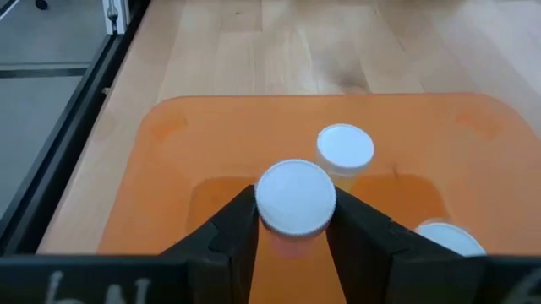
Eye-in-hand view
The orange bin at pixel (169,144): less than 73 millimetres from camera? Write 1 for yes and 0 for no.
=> 0
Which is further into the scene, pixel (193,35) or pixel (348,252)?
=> pixel (193,35)
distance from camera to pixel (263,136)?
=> approx. 166 millimetres
